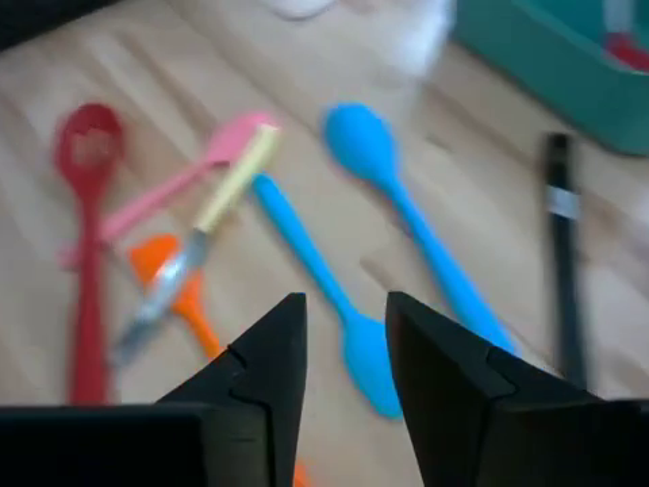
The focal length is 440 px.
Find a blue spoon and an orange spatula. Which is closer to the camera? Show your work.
Blue spoon: pixel (360, 141), depth ≈ 36.8 cm
Orange spatula: pixel (152, 252), depth ≈ 32.9 cm
Comparison: 32.9 < 36.8
Closer to the camera: orange spatula
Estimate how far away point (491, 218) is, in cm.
34.4
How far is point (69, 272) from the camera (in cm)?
32.5
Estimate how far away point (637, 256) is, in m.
0.325
